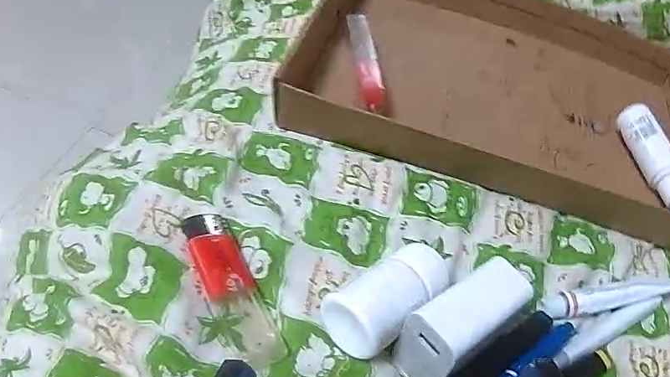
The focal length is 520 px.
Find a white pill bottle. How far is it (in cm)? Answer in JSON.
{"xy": [384, 302], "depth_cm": 21.6}
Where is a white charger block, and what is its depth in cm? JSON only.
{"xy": [464, 322], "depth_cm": 20.9}
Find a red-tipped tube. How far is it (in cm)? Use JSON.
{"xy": [368, 63], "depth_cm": 31.4}
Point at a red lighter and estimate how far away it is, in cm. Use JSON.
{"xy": [229, 285], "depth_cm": 22.4}
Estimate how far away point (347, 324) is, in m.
0.21
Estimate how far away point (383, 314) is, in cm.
21.2
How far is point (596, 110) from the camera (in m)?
0.37
